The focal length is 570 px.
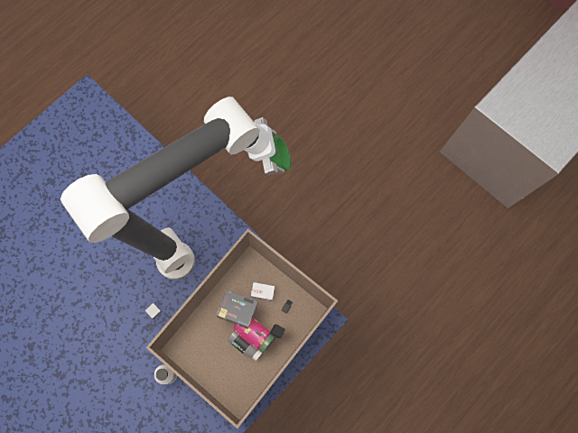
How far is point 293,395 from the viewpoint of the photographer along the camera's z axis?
95.34 inches

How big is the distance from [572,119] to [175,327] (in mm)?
1760

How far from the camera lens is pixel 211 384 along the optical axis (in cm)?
154.4

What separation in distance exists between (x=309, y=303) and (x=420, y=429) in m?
1.14

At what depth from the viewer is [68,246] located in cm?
163.1

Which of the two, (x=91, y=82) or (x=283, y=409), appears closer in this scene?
(x=91, y=82)

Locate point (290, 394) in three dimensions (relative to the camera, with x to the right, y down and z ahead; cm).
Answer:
(0.5, 76.2, 242.2)

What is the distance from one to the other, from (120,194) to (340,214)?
68.91 inches

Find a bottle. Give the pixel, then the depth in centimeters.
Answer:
(164, 375), 143.8 centimeters

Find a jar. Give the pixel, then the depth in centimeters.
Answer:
[256, 336], 149.2 centimeters

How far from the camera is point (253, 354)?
1534 millimetres

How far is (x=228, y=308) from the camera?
4.878 ft

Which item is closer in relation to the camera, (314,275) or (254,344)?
(254,344)

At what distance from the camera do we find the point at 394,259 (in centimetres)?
260.5

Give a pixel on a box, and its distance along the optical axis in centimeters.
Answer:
(262, 291), 158.9 centimeters

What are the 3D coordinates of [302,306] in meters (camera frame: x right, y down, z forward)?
(0.037, 0.256, 1.614)

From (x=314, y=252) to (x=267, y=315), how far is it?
1017 millimetres

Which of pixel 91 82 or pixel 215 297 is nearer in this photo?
pixel 215 297

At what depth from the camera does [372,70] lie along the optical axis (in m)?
2.86

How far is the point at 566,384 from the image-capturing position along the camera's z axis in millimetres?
2492
